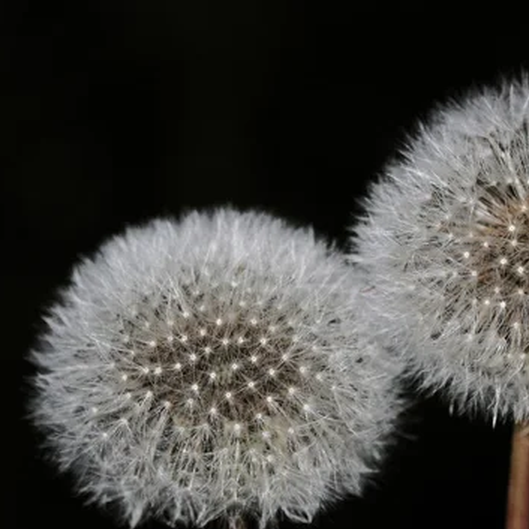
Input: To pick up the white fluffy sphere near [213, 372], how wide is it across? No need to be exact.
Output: That'd be about 2 in.
